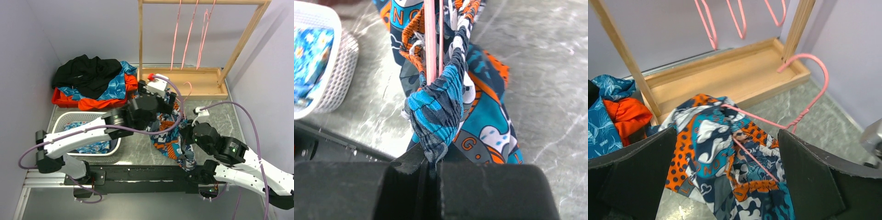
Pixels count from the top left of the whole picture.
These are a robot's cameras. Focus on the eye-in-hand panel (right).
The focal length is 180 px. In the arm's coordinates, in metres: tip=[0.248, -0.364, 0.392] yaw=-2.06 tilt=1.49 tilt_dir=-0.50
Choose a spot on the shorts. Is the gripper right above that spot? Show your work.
Shorts: pixel (707, 141)
Going straight down, the gripper lands at: (721, 200)
Offset right in the picture ≈ -0.031 m
Offset up in the picture ≈ 0.067 m
Picture right, in the arm's axes = (cos(yaw), sin(yaw)) = (cos(-2.06), sin(-2.06)) = (-0.470, -0.883)
Picture up, in the arm's axes = (-sin(yaw), cos(yaw)) = (0.883, -0.470)
Move = offset right × picture right + offset up × picture up = -0.031 × (-0.470, -0.883) + 0.067 × (0.883, -0.470) = (0.074, -0.004) m
New position = tip + move = (0.248, -0.364) + (0.074, -0.004) = (0.322, -0.368) m
Distance to move = √(0.074² + (-0.004)²) = 0.074 m
Lined up (within 0.02 m)? 0.074 ≥ 0.02, so no
